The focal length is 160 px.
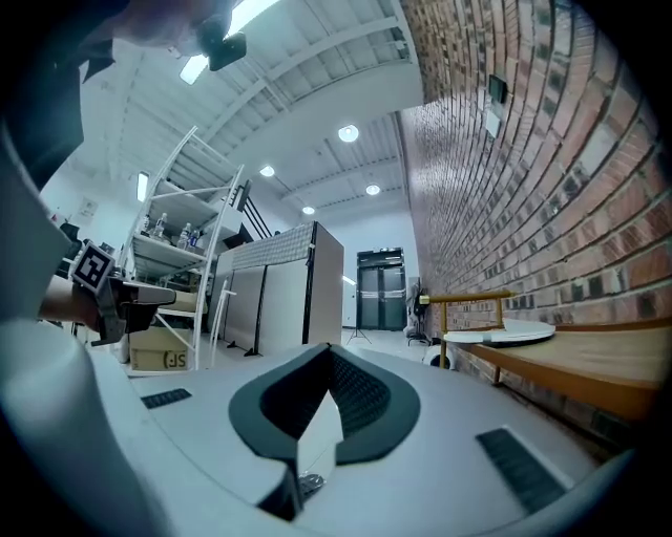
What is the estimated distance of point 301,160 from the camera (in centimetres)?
503.8

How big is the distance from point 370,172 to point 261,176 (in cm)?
418.3

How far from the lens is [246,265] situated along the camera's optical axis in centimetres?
250.0

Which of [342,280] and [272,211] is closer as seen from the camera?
[342,280]

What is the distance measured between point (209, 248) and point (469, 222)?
1.862 meters

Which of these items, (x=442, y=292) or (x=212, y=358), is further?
(x=442, y=292)

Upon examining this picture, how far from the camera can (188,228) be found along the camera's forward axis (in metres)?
0.936

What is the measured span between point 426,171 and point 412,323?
155.02 inches

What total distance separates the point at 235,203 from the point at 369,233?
4.841 meters

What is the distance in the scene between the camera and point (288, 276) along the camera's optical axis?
1924mm

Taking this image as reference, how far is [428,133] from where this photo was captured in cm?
119.1

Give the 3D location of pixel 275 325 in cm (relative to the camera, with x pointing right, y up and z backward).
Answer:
(-69.7, -75.7, -184.3)

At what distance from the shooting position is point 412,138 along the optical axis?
6.909 ft

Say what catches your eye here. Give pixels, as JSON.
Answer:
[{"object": "slipper", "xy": [504, 335]}]

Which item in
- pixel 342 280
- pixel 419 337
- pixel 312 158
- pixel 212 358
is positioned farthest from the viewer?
pixel 312 158

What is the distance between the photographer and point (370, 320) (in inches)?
216.10

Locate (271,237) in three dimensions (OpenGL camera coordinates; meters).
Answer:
(-0.931, 0.428, -2.346)

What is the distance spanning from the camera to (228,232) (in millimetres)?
3631
